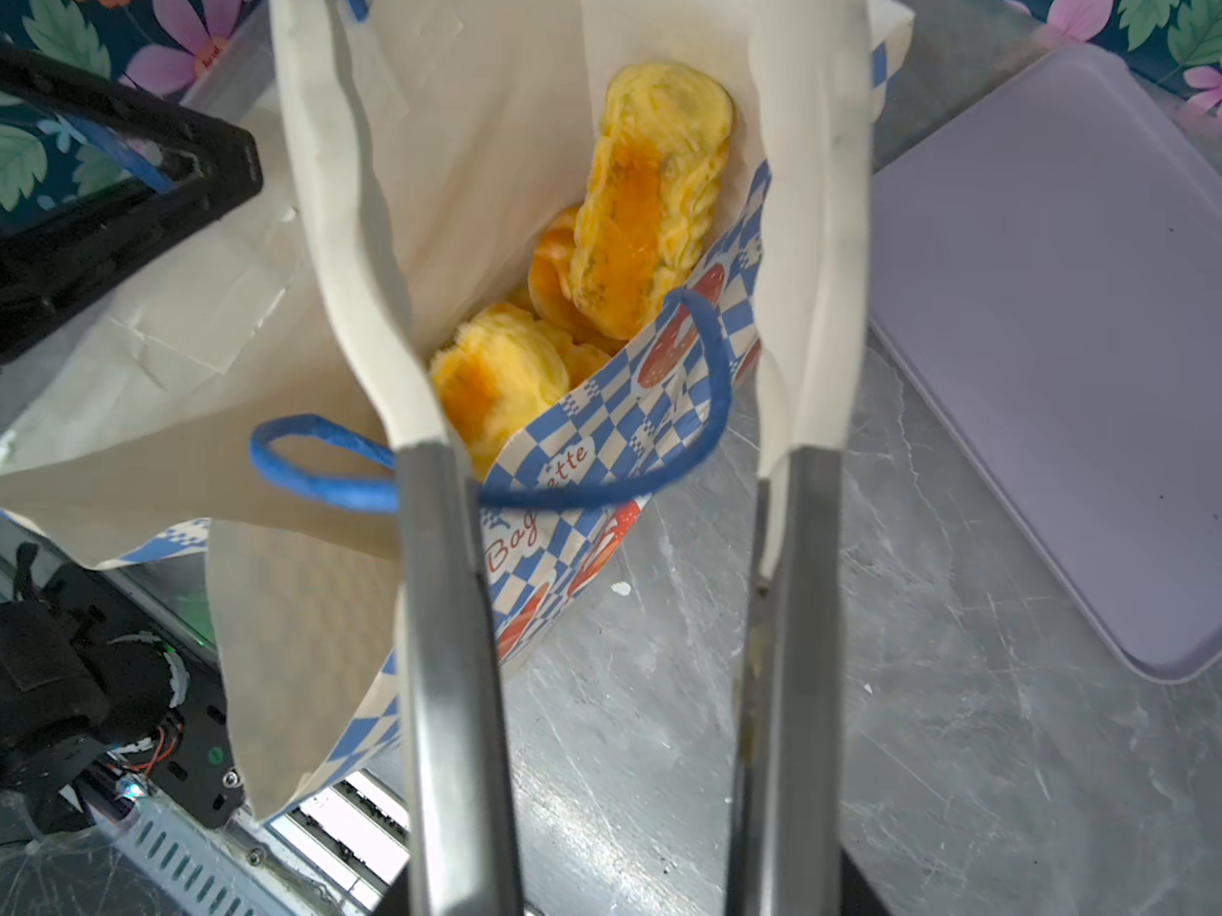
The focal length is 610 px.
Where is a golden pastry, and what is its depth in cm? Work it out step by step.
Position in the image: (641, 229)
Opposite edges: (586, 186), (711, 218)
Apparent size = √((711 - 586)² + (218 - 186)²) = 129 px
True size ≈ 6.1 cm
Distance = focal length · true size / apparent size = 610 · 6.1 / 129 = 28.8 cm
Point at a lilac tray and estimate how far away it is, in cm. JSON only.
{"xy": [1192, 433], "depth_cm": 42.7}
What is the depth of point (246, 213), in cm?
18.6
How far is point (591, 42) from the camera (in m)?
0.281
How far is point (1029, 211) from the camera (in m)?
0.456
